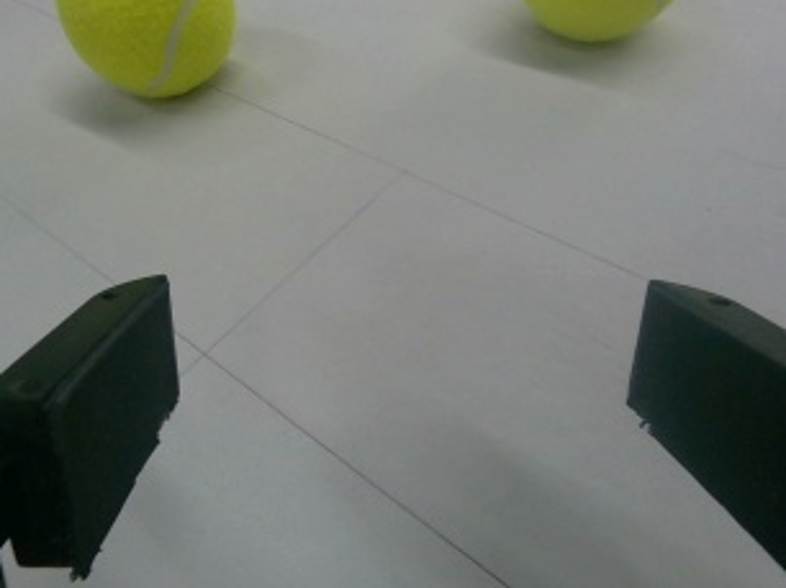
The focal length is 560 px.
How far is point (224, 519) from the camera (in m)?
0.124
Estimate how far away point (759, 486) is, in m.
0.072
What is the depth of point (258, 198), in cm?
19.1
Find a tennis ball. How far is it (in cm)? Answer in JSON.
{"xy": [145, 19], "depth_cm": 19.1}
